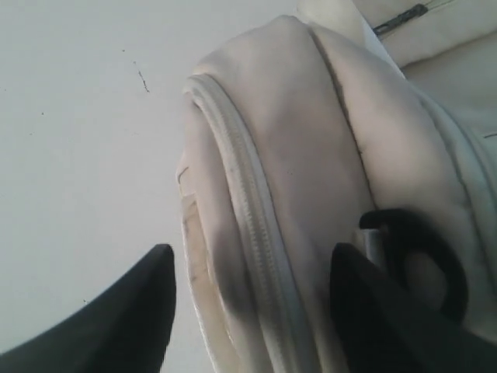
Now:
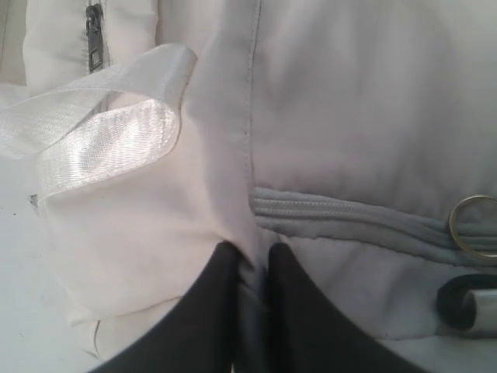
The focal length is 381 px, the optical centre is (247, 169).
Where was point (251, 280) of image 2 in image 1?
moved
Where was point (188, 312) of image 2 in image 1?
on the gripper
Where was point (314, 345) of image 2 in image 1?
on the gripper
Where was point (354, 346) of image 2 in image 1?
on the gripper
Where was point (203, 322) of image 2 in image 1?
on the gripper
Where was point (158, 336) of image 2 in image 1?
on the gripper
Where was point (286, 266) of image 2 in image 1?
on the gripper
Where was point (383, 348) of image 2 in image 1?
on the gripper
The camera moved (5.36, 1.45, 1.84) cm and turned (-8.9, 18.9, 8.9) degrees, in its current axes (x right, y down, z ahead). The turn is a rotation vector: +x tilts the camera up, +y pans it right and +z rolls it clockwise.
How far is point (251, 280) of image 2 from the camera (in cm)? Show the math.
Match in image 1: it moved, so can't triangulate
Estimated depth ≈ 10.7 cm
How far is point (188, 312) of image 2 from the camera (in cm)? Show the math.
Match in image 1: it moves with the camera, so can't triangulate
Estimated depth ≈ 7.9 cm
